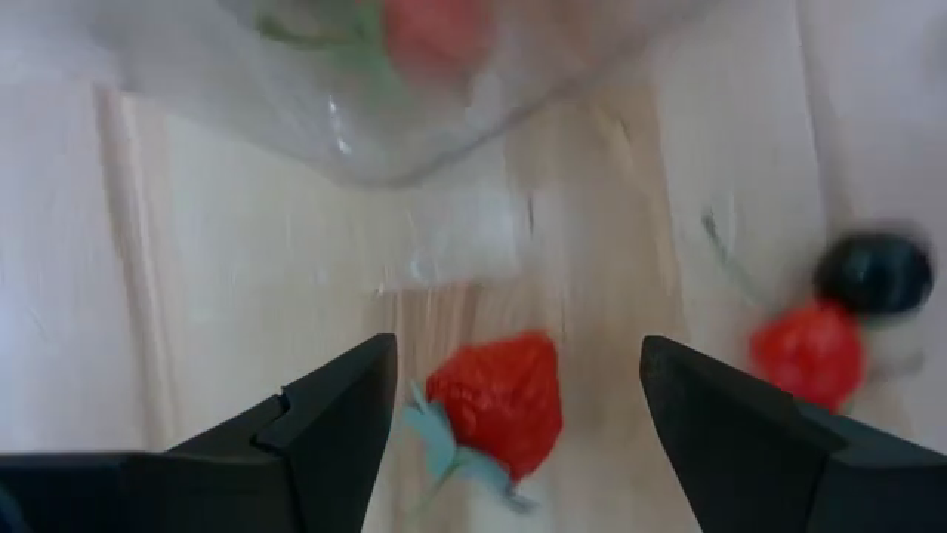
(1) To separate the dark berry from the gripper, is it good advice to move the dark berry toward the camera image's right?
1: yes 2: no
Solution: 1
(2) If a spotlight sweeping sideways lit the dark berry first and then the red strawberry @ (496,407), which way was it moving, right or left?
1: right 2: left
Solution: 2
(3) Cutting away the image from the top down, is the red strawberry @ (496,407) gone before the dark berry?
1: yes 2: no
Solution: 2
